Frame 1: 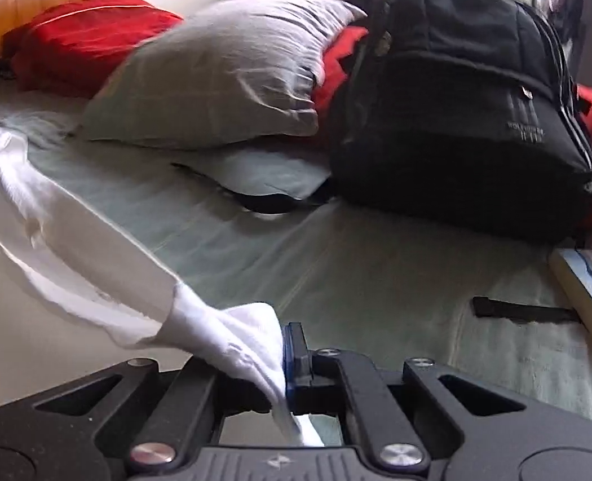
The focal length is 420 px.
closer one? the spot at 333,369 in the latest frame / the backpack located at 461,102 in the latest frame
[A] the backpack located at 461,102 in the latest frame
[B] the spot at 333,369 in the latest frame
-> [B] the spot at 333,369 in the latest frame
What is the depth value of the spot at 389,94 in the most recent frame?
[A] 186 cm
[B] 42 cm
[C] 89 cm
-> [B] 42 cm
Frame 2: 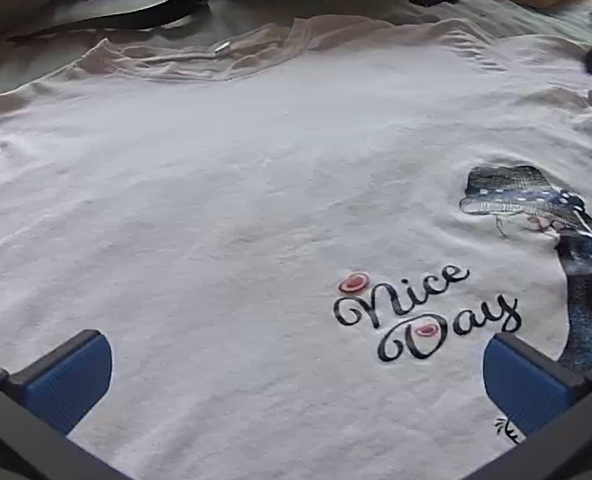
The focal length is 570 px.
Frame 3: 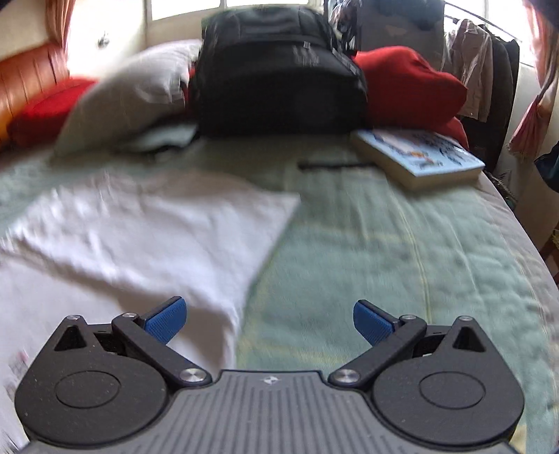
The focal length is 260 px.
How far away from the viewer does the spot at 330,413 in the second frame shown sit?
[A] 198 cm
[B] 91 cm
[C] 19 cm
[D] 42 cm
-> [C] 19 cm
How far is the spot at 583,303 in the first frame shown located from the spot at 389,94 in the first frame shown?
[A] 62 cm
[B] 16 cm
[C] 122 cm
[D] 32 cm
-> [D] 32 cm
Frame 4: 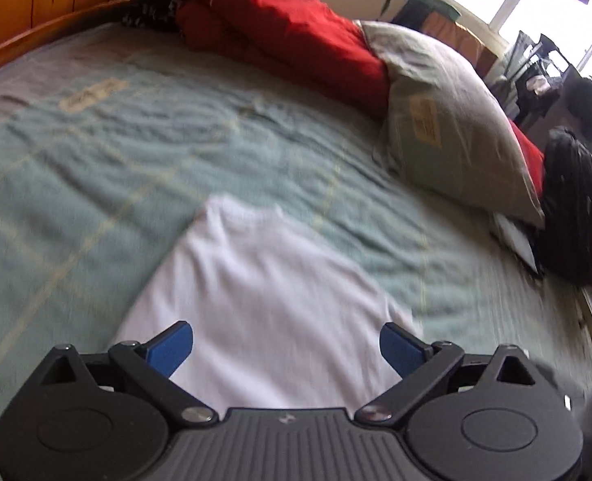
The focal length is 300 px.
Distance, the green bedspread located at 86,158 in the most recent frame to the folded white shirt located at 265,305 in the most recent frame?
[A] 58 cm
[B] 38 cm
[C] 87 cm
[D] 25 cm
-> [D] 25 cm
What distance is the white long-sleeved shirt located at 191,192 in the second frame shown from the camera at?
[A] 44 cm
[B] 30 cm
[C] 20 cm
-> [B] 30 cm
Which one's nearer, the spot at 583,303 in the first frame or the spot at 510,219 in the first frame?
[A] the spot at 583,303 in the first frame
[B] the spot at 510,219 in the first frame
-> [A] the spot at 583,303 in the first frame
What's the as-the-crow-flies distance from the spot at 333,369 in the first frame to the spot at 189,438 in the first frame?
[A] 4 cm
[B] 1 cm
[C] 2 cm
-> [A] 4 cm
